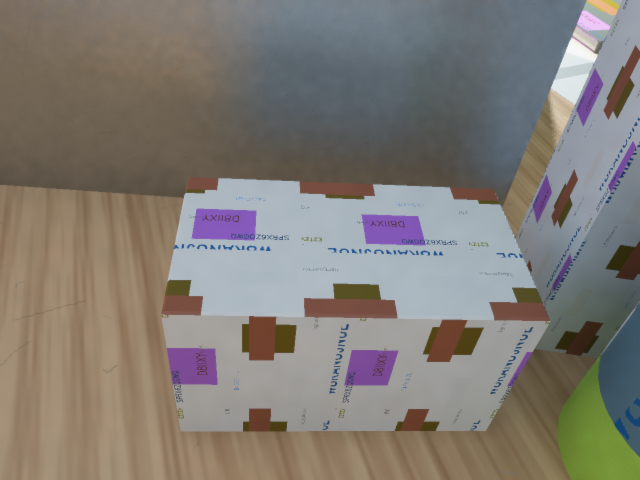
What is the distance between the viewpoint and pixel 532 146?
0.39 meters

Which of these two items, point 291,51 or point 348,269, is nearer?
point 348,269

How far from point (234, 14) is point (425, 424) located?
7.57 inches

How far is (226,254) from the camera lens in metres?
0.19

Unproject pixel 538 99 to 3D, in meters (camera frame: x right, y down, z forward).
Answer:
(0.107, -0.069, 0.277)

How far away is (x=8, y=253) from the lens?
279 millimetres

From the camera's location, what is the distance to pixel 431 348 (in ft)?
0.62

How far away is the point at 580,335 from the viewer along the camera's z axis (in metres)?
0.25

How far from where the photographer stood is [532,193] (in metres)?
0.35

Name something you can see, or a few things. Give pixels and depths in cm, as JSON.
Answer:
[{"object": "box", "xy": [345, 307], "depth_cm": 17.7}]

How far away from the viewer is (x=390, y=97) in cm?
27.7

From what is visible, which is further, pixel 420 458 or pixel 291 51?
pixel 291 51

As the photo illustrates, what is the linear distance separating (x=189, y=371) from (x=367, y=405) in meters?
0.07

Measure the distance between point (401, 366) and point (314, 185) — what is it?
76 mm

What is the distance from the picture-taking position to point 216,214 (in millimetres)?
204

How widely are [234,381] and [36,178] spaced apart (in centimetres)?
19.1

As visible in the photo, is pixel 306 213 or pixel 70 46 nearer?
pixel 306 213

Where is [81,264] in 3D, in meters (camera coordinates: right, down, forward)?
(-0.118, 0.012, 0.278)
